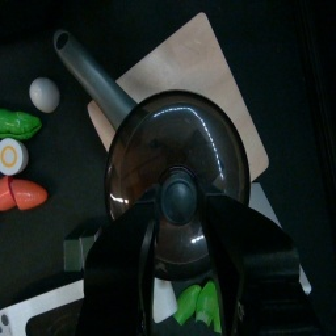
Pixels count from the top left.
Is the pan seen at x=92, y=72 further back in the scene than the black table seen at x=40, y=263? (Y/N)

N

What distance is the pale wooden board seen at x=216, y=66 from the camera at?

216 millimeters

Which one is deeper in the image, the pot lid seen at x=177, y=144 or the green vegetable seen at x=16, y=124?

the green vegetable

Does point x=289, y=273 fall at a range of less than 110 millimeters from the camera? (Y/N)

Y

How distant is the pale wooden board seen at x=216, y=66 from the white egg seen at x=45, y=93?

246 millimeters

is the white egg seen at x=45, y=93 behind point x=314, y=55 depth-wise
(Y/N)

N

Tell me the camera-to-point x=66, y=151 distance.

325 millimeters

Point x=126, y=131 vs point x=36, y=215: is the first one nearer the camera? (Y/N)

Y

